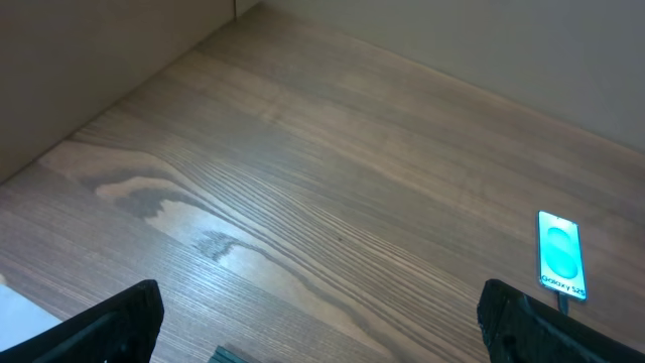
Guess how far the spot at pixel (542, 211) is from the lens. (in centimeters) approximately 58.1 cm
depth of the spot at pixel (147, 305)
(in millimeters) approximately 87 mm
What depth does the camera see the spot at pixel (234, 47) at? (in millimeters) approximately 737 mm
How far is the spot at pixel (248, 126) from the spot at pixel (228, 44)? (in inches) approximately 10.4 in
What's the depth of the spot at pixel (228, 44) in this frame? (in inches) approximately 29.2 in
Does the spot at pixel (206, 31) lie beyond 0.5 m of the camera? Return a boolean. true
